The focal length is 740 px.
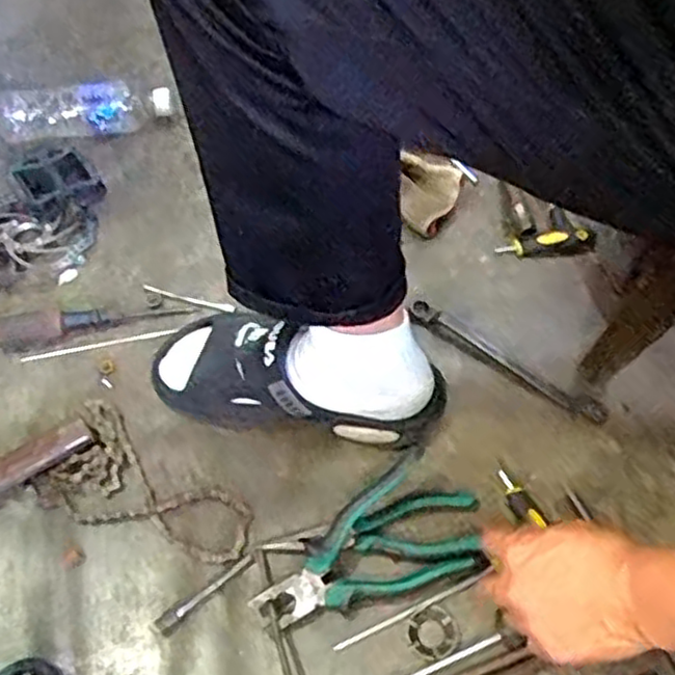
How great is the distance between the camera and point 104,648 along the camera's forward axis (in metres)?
0.61

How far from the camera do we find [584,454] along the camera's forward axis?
68.8 cm

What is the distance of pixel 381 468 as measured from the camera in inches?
26.90

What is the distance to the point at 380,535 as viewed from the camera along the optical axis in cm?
64.6

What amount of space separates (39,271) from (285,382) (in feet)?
1.15

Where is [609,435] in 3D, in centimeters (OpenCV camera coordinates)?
(24.8, 9.0, 69.8)

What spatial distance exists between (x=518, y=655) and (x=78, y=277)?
57.7cm

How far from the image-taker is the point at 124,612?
24.59 inches

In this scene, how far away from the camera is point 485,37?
37.1 cm

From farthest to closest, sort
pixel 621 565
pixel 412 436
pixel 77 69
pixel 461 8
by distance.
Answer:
pixel 77 69 > pixel 412 436 > pixel 621 565 > pixel 461 8

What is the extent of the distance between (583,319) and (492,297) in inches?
3.74

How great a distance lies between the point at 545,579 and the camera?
0.50 m

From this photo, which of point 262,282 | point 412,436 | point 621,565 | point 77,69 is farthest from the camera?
point 77,69

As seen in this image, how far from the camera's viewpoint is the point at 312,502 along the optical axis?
26.49 inches

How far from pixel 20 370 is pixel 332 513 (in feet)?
1.17

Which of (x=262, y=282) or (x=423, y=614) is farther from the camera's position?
(x=423, y=614)

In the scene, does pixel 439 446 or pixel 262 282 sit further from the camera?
pixel 439 446

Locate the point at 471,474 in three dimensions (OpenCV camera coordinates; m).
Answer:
(0.122, 0.125, 0.687)

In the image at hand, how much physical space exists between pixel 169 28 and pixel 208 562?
0.44 m

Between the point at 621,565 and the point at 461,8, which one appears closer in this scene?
the point at 461,8

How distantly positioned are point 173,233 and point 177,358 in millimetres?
206

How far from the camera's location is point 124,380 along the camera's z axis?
73.8 centimetres

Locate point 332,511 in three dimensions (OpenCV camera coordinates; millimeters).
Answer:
(-5, 156, 666)
